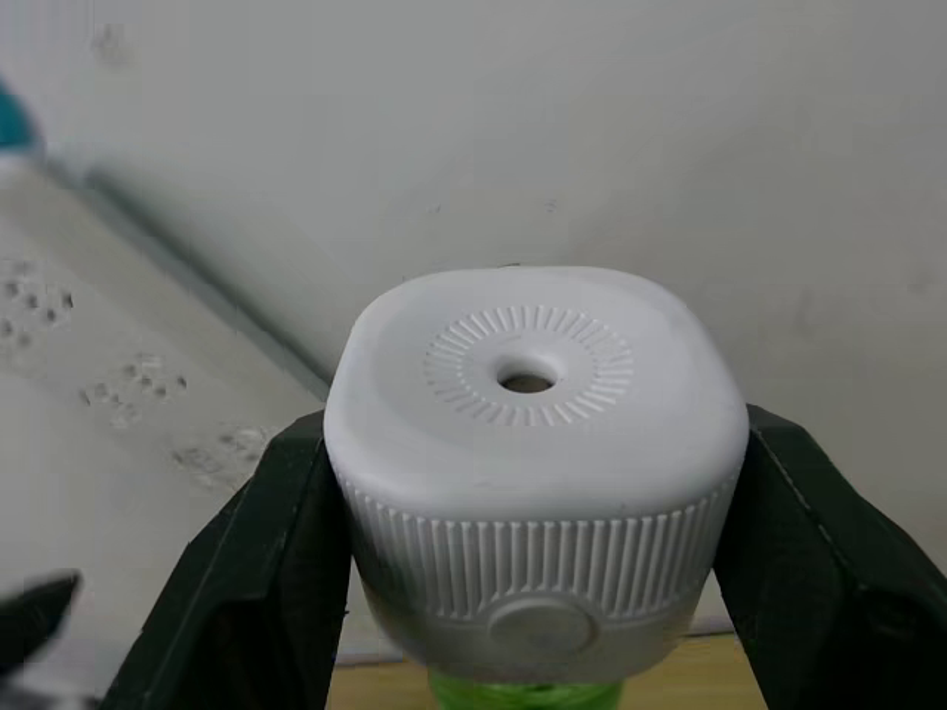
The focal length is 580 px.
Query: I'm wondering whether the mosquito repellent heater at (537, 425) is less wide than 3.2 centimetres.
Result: No.
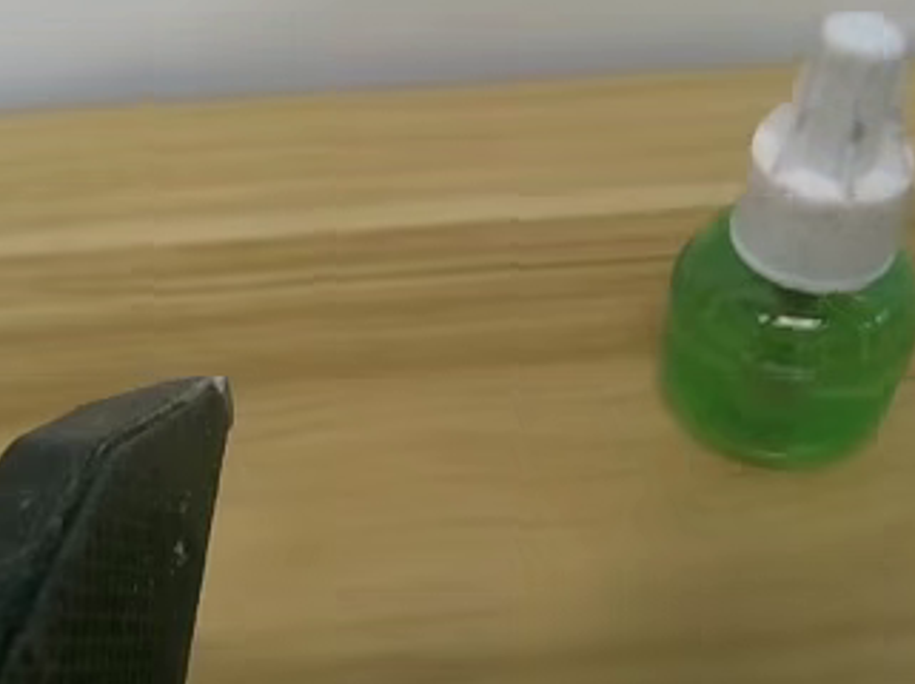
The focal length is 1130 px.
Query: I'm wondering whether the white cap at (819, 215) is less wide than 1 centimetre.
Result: No.
